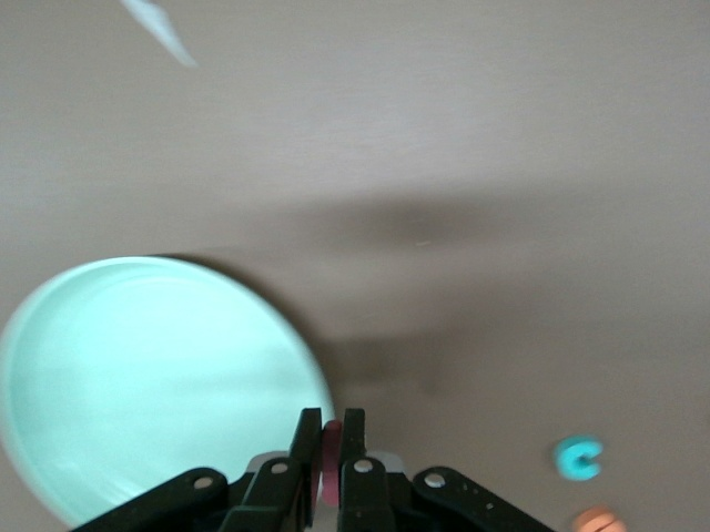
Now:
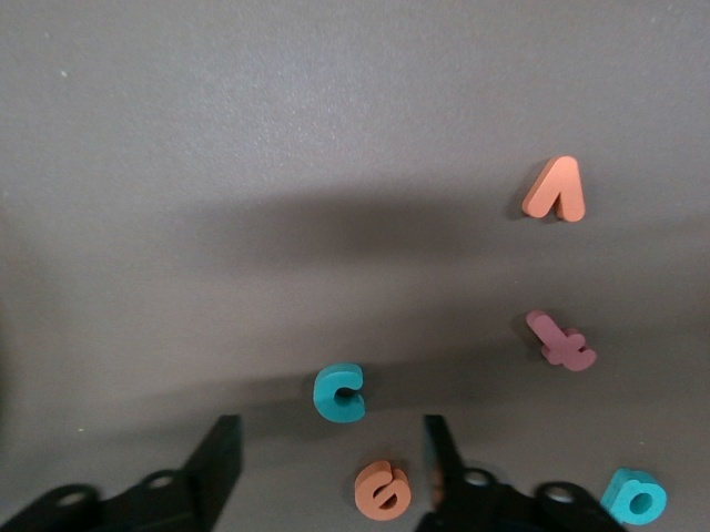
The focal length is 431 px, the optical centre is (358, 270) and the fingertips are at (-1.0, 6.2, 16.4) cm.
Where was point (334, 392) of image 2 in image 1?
[576, 457]
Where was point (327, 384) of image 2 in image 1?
[573, 452]
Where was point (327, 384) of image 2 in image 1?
[573, 452]
